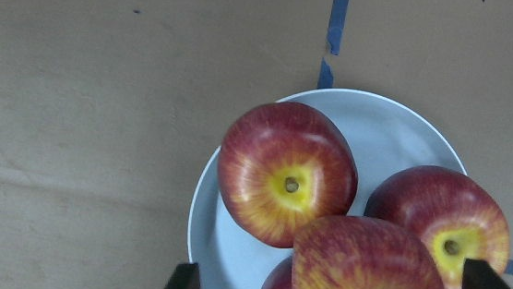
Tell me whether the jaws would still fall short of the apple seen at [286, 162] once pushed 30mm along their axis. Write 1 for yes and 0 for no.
1
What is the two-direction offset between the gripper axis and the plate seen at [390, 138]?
Centering the claw on the plate means moving it 47mm right and 32mm up.
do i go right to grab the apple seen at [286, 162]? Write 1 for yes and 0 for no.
0
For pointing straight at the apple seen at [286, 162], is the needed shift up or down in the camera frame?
Per the wrist feed, pointing the jaws at the apple seen at [286, 162] needs a move up.
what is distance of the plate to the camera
Measured from the camera, the plate is 276mm away.
